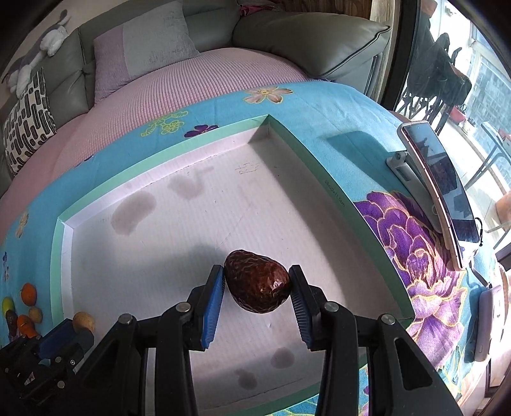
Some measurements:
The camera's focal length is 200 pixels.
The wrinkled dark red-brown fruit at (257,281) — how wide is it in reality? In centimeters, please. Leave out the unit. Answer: 4.0
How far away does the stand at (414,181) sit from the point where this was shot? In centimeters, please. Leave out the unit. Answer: 16.9
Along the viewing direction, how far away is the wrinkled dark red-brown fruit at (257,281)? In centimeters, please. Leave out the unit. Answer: 10.1
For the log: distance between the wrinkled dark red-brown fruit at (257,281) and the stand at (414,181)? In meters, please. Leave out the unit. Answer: 0.212
